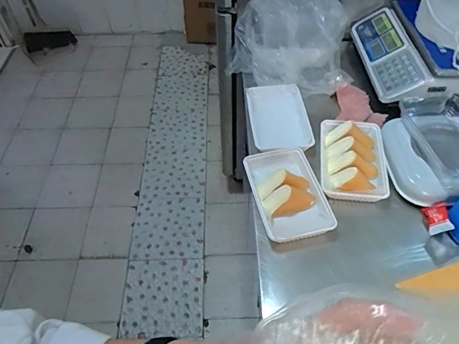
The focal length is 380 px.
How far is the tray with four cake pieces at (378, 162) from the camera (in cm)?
81.3
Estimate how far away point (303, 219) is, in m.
0.730
